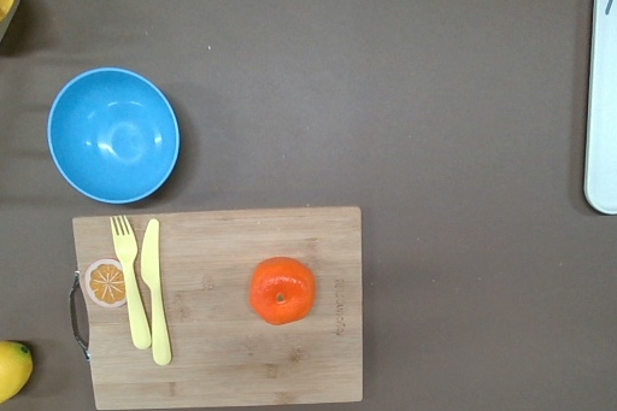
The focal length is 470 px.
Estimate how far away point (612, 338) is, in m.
0.57
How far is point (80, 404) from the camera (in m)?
0.58
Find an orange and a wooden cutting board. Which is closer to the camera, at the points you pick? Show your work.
Orange: at (282, 287), depth ≈ 48.7 cm
Wooden cutting board: at (234, 359), depth ≈ 56.2 cm
Compare the depths: 48.7 < 56.2
Closer: orange
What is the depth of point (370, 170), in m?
0.54
